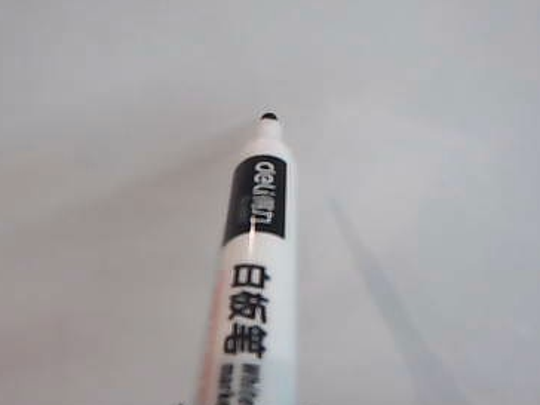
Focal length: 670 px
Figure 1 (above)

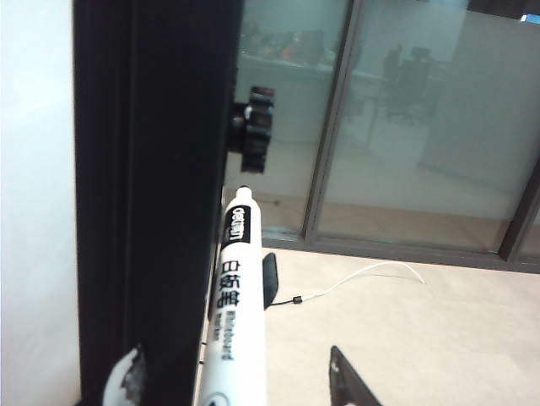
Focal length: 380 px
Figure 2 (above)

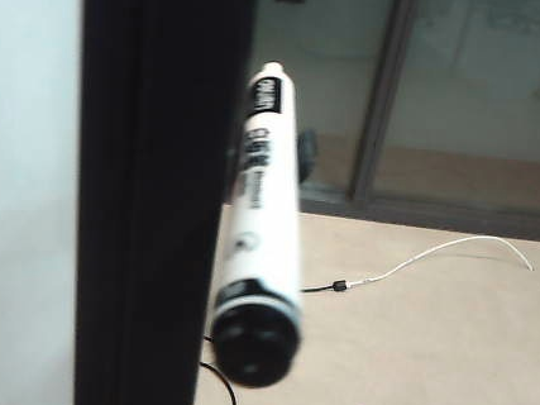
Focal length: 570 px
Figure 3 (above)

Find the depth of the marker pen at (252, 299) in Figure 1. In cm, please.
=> 12.2 cm
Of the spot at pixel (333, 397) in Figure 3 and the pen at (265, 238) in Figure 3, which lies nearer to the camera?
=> the pen at (265, 238) in Figure 3
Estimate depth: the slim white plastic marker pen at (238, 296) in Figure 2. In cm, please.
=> 10.1 cm
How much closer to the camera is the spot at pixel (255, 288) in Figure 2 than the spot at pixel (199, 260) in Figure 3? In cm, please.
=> 3.2 cm
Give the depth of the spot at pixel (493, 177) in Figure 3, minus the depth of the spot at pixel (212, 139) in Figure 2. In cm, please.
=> 146.4 cm
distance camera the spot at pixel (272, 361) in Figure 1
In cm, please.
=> 11.2 cm
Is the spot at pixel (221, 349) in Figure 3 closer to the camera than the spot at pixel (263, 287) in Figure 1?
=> yes
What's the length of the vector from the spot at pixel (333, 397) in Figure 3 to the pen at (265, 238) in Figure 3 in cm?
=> 122.4 cm
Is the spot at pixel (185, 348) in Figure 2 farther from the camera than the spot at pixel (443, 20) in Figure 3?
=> no
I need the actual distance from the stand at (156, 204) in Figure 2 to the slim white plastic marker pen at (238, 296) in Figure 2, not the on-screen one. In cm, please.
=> 3.2 cm
